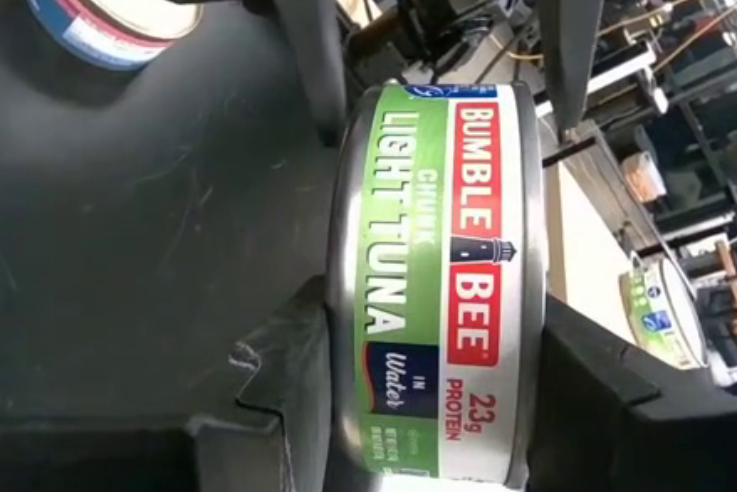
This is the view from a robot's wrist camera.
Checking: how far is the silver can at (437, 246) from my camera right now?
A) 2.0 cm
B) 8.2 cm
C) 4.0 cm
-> B
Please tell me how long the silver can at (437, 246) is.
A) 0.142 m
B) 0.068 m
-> B
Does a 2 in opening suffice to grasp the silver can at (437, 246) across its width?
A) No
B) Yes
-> B
